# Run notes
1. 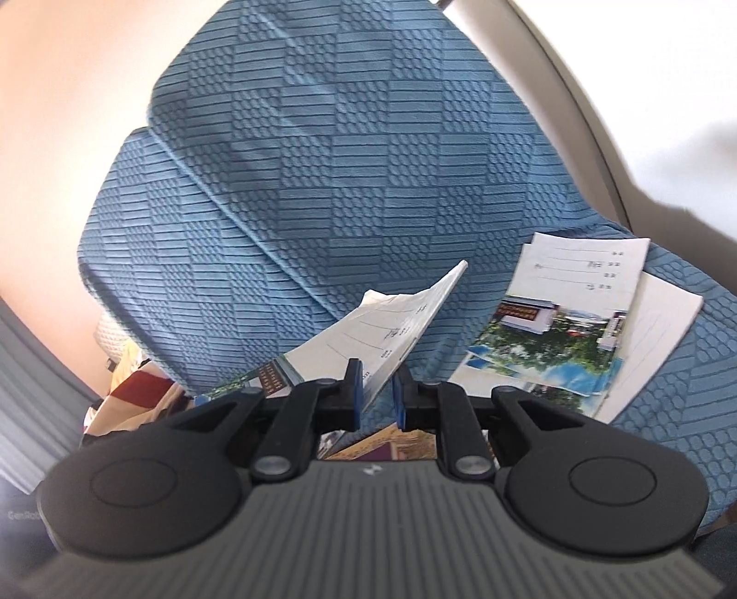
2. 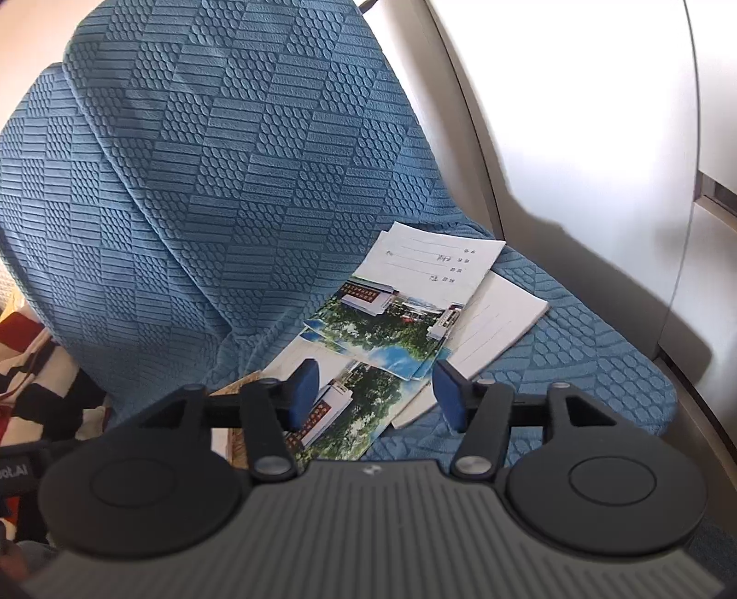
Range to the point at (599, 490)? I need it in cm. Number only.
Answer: 4.2
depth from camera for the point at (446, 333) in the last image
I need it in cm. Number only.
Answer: 30.1
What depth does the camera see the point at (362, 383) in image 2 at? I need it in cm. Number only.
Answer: 30.7
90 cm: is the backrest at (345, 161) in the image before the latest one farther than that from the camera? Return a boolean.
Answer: False
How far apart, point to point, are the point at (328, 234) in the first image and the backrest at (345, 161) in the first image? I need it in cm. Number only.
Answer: 9.1
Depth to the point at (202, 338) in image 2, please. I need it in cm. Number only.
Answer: 43.5
